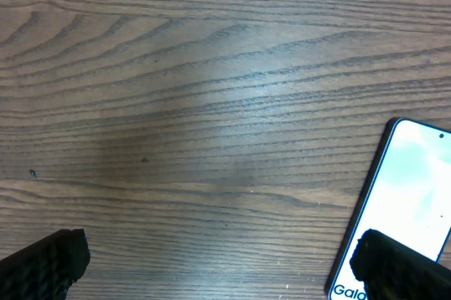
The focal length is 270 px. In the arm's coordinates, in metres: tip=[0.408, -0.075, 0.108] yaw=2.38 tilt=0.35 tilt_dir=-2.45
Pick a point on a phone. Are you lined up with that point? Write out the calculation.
Phone: pixel (421, 177)
Where the gripper would land: (202, 177)
Offset right in the image ≈ 0.166 m
Offset up in the image ≈ 0.002 m
Image right, in the arm's axes = (cos(yaw), sin(yaw)) = (cos(2.38), sin(2.38)) = (-0.724, 0.690)
Image up, in the arm's axes = (-sin(yaw), cos(yaw)) = (-0.690, -0.724)
Move = offset right × image right + offset up × image up = 0.166 × (-0.724, 0.690) + 0.002 × (-0.690, -0.724) = (-0.122, 0.113) m
New position = tip + move = (0.408, -0.075) + (-0.122, 0.113) = (0.286, 0.038) m
Length of the move = √((-0.122)² + 0.113²) = 0.166 m
Lined up (within 0.02 m)? 0.166 ≥ 0.02, so no
